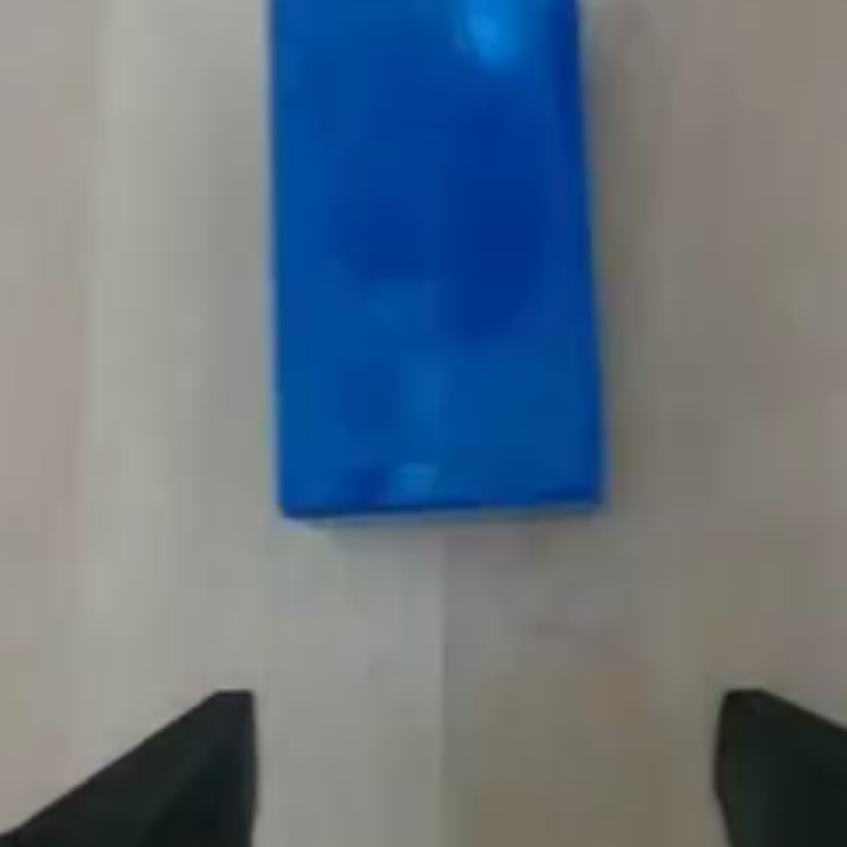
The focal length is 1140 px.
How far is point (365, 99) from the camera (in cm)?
11.5
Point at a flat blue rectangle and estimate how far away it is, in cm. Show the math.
Pixel: (435, 229)
Edge pixels: (273, 233), (588, 219)
Span in the image = √((588 - 273)² + (233 - 219)²) = 315 px
Real span ≈ 3.2 cm
Distance from the camera = focal length · real span / span in the image = 1140 · 3.2 / 315 = 11.6 cm
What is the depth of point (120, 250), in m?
0.143
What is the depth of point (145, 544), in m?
0.138
